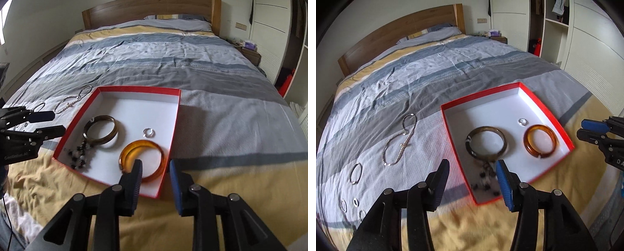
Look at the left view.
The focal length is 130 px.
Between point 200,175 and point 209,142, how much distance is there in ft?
0.208

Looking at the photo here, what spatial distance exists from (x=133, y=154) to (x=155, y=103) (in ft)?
0.424

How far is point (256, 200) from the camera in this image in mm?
131

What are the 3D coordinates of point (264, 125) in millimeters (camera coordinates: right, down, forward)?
(255, -2, 222)

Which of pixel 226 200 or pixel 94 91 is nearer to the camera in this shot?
pixel 226 200

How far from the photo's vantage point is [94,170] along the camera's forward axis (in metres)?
0.202

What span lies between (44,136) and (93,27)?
2015 mm

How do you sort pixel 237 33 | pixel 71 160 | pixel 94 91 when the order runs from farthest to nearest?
pixel 237 33
pixel 94 91
pixel 71 160

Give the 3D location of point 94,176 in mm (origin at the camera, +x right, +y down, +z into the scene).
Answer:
(-103, 86, 194)

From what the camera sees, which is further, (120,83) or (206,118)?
(120,83)

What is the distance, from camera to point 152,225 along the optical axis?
0.141 m

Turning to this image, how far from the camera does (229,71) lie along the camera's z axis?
1.327ft

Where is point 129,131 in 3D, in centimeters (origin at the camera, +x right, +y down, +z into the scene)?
(-4.7, 1.2, 24.9)

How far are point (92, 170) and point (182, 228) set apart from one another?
17.2 cm

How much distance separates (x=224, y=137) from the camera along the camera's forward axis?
215 millimetres

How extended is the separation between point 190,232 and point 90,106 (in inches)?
12.44

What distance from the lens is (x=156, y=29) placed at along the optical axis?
1.010 metres

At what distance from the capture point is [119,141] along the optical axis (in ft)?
0.779

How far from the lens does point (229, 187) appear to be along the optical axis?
0.512ft

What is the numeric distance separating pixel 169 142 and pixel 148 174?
0.216ft

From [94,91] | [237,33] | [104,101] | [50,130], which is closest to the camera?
[50,130]

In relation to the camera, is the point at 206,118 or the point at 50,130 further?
the point at 206,118

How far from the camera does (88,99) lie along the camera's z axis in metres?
0.274
